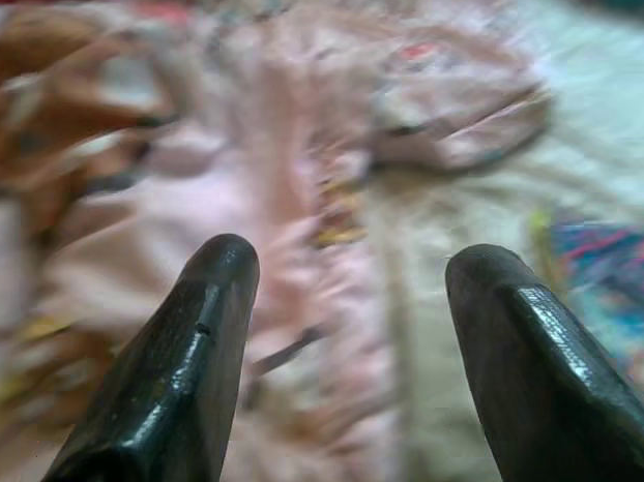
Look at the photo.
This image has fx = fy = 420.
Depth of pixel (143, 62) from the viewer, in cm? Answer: 30.6 centimeters.
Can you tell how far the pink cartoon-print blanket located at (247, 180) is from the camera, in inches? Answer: 13.7 inches.
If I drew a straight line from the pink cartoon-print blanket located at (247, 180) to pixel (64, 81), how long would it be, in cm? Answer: 14.0 centimeters.
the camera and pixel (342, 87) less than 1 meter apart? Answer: Yes.
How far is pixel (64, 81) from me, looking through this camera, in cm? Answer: 26.2 centimeters.
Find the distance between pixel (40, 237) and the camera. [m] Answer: 0.236 meters.
